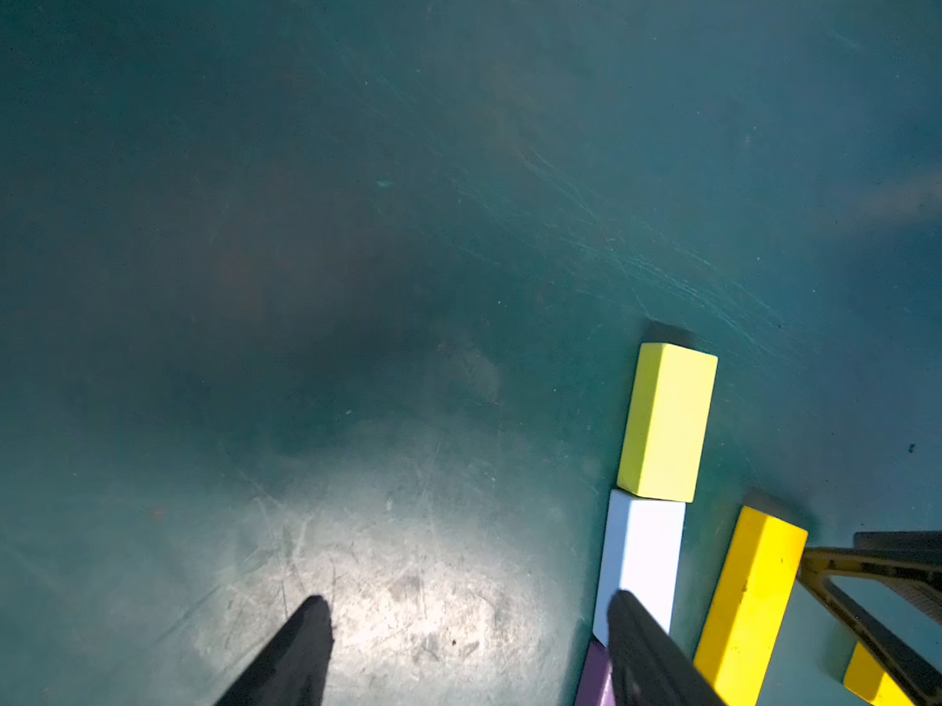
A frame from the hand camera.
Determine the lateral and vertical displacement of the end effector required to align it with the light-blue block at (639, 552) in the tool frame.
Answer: Right: 6.9 centimetres, then down: 5.8 centimetres.
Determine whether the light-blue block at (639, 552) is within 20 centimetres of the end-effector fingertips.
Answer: Yes.
